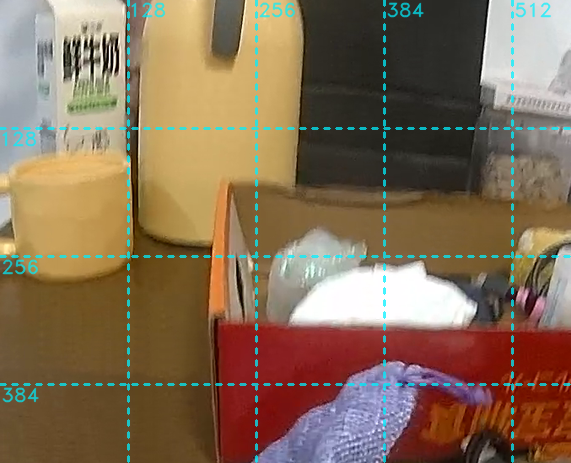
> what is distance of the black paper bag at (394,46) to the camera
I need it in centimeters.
62 cm.
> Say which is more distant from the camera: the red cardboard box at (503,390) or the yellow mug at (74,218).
The yellow mug.
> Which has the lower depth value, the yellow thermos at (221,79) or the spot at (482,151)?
The yellow thermos at (221,79).
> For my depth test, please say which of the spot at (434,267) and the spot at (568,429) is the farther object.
The spot at (434,267).
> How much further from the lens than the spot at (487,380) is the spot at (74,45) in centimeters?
31 cm.
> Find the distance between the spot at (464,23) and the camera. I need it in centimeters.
60 cm.
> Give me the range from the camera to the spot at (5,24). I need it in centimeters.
71 cm.
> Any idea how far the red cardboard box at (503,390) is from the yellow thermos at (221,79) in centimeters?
33 cm.
